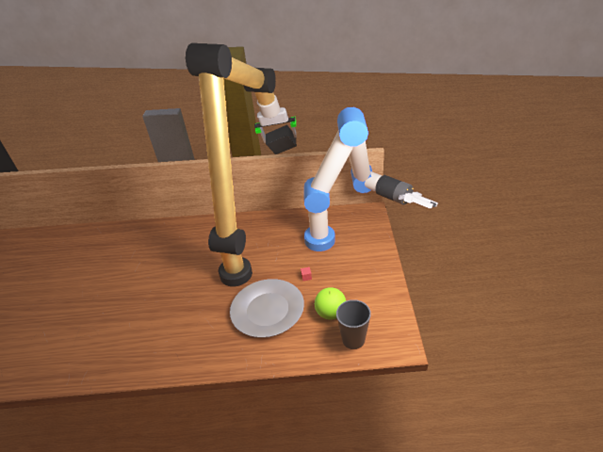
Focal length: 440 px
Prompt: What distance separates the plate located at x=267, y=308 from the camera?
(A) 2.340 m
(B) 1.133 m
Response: B

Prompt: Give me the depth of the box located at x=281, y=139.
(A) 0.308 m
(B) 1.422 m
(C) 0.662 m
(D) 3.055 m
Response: B

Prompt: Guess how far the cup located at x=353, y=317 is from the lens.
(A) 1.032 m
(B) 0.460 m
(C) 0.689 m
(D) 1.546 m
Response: A

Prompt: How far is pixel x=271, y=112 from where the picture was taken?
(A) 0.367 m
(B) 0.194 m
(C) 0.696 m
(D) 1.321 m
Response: D

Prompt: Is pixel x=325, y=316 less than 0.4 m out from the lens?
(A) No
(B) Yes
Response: A

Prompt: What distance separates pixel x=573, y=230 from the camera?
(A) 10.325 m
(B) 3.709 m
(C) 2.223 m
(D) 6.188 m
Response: C

